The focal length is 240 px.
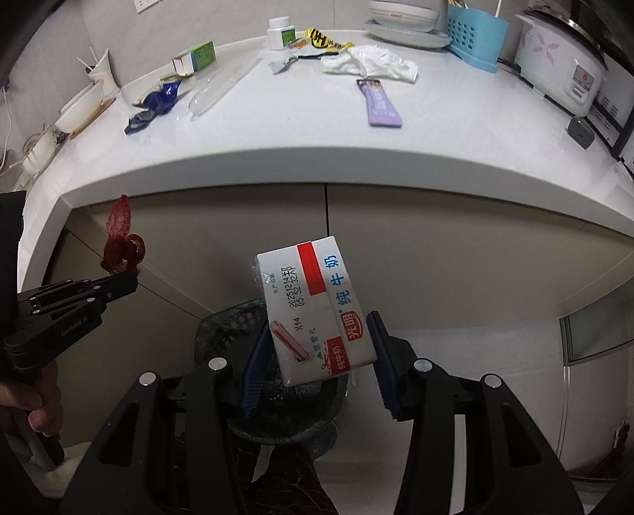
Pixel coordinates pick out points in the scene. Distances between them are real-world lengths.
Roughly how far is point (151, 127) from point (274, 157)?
200 millimetres

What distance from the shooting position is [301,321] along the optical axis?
0.099 m

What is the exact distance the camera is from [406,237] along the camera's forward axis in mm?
288

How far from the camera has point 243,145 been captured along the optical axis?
168 mm

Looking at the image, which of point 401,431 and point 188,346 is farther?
point 401,431

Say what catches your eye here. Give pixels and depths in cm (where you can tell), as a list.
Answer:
- wadded white tissue [372,61]: 20.3 cm
- flat purple packet [380,105]: 17.8 cm
- milk carton [317,309]: 10.1 cm
- smooth white counter [317,131]: 17.0 cm
- crumpled blue foil wrapper [155,105]: 20.6 cm
- yellow wrapper [323,40]

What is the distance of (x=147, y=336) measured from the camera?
458 millimetres

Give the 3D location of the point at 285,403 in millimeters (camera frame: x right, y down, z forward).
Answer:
(-96, 371, 539)

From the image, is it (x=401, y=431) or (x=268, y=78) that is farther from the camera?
(x=401, y=431)

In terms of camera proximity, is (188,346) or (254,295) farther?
(188,346)

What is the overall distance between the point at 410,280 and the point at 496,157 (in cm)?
27.8

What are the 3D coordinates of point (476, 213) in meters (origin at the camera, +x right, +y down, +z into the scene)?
(0.171, -0.049, 0.229)

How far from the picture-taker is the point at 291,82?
0.223 meters

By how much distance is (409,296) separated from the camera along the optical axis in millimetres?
481

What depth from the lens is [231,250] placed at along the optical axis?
35.9cm

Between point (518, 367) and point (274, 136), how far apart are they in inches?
48.52

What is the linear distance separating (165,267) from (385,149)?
49.5 cm

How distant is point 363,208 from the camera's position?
24.9cm
